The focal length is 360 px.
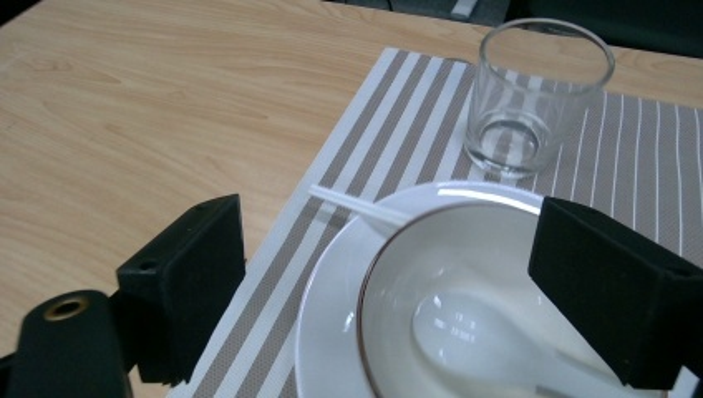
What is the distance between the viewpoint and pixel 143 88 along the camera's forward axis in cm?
36.2

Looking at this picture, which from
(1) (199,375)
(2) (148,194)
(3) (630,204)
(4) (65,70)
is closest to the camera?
(1) (199,375)

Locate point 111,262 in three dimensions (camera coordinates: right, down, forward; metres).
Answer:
(-0.170, 0.046, 0.255)

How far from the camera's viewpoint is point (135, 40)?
0.41m

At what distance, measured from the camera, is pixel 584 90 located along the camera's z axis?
0.20 m

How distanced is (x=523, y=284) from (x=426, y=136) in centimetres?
14.6

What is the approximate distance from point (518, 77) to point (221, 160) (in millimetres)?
239

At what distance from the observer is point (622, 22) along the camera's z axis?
2.012ft

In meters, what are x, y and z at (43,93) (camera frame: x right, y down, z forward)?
(-0.318, -0.109, 0.371)

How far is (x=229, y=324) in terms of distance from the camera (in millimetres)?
225

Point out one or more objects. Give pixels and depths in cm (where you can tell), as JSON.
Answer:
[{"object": "striped placemat", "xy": [398, 106], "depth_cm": 31.7}, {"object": "thin white stick", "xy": [357, 206], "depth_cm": 23.6}, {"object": "white bowl", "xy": [488, 274], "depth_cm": 19.0}, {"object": "white spoon", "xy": [463, 330], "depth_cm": 19.3}, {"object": "white plate", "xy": [327, 315], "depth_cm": 20.8}, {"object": "empty clear glass", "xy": [534, 100]}]

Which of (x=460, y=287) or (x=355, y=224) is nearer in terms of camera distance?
(x=460, y=287)

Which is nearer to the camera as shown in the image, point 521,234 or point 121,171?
point 521,234

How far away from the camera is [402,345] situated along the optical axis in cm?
18.2

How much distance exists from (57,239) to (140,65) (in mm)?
209

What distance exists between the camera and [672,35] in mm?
585

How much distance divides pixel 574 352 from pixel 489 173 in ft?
0.43

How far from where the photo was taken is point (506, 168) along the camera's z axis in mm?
257
